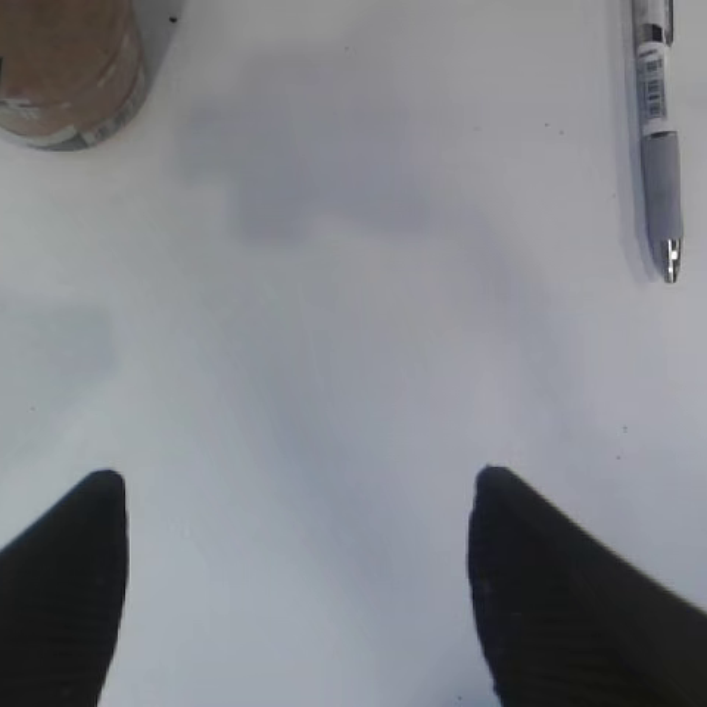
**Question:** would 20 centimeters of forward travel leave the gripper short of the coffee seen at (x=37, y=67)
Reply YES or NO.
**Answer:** NO

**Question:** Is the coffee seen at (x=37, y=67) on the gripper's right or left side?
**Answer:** left

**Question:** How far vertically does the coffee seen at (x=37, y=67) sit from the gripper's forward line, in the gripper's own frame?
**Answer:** 6.9 centimeters up

